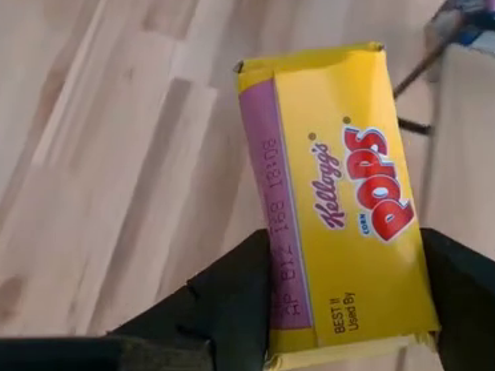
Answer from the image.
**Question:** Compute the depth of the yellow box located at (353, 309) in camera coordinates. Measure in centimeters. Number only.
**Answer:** 8.5

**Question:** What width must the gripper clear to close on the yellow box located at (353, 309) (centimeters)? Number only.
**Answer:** 3.2

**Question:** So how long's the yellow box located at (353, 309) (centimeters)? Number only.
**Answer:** 6.9

